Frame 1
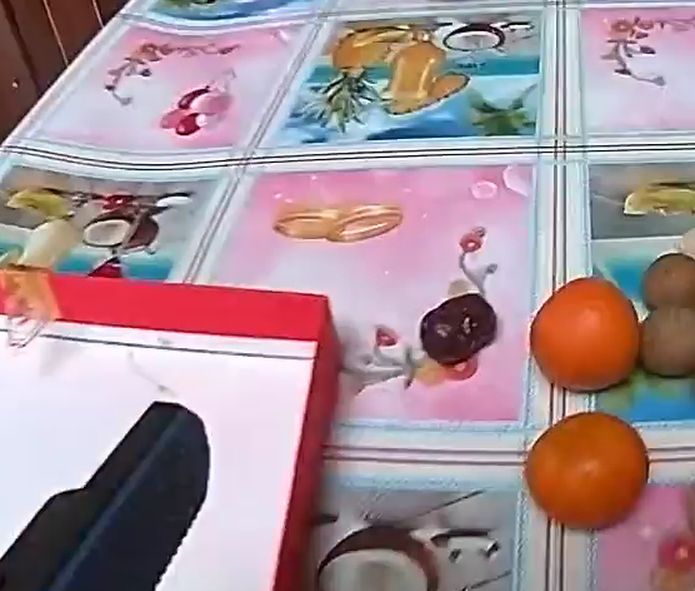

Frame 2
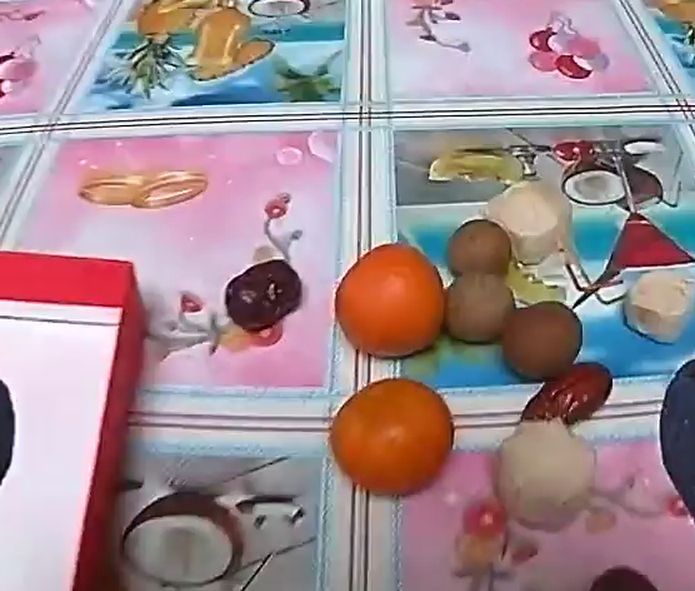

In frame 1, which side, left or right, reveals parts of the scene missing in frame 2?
left
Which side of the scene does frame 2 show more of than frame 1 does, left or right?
right
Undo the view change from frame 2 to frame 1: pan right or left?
right
